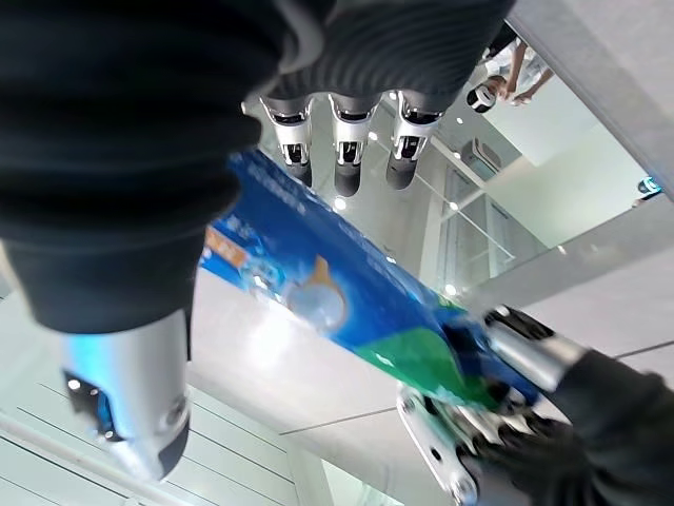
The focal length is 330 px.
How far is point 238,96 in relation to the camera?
68 mm

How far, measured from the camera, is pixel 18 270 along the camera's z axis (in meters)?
0.07

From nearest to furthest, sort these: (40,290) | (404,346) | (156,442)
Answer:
(40,290) < (156,442) < (404,346)

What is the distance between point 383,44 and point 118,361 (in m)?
0.10

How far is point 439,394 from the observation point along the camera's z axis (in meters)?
0.21

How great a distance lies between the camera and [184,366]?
0.11 meters

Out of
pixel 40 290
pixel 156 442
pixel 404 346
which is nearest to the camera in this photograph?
pixel 40 290

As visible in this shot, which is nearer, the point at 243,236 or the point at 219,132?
the point at 219,132

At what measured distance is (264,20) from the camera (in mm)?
63

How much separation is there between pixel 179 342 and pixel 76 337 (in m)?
0.03

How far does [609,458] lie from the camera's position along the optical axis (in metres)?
0.17

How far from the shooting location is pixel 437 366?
20.5 centimetres

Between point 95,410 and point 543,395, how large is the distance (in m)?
0.24

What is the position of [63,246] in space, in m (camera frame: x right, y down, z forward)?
(-0.050, -0.004, 0.065)

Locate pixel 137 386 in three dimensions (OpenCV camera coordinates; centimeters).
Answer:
(-5.1, 3.2, 9.2)

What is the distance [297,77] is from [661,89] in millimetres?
408

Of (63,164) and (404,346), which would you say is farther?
(404,346)

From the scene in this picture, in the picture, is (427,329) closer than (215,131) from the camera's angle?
No

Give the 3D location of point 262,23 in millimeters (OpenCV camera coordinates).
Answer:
(-11, -46, 63)

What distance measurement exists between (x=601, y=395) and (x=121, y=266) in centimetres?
22.2

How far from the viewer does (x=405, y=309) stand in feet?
0.62

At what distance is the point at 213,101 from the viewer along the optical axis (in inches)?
2.36

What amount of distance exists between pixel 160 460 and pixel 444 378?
0.537 feet
